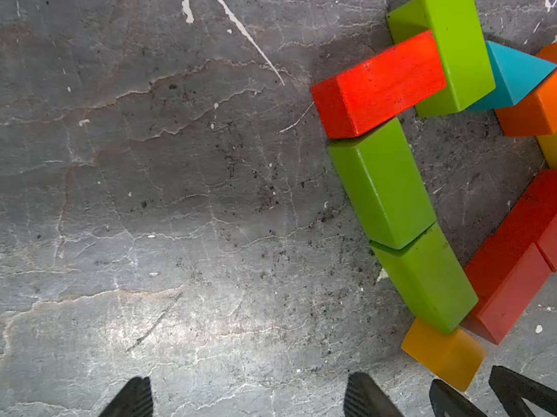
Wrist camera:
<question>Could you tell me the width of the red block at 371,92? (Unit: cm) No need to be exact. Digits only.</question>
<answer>3</answer>
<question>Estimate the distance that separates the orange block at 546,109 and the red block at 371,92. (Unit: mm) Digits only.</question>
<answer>122</answer>
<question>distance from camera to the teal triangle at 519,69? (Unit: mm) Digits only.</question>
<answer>189</answer>
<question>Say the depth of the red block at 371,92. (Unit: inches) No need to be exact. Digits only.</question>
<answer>6</answer>
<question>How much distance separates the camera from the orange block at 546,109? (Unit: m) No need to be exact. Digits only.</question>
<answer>0.20</answer>
